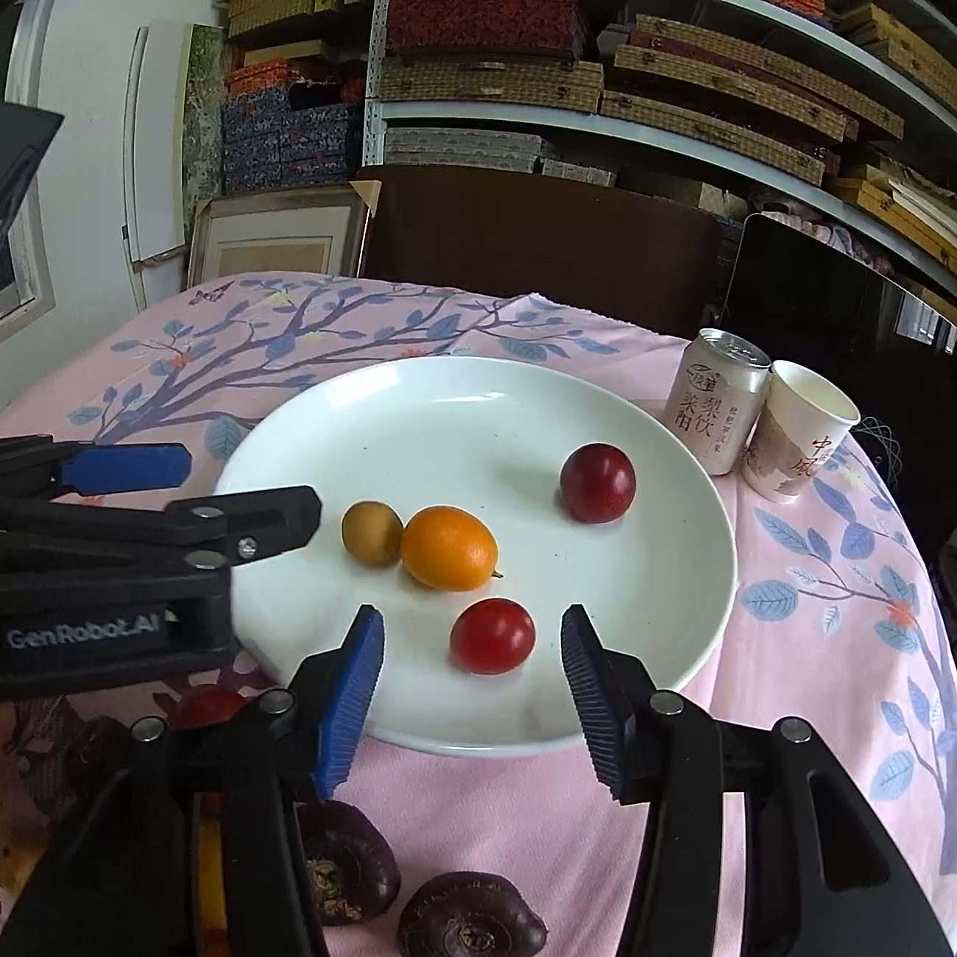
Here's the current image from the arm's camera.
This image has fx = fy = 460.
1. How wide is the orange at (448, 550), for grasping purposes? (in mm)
Probably around 41 mm.
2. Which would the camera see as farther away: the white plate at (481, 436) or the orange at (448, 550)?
The white plate is the farther one.
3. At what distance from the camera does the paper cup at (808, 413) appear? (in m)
0.220 m.
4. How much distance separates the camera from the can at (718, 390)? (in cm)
I'd estimate 24.8 cm.
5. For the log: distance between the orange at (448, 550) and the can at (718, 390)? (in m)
Close to 0.197 m.
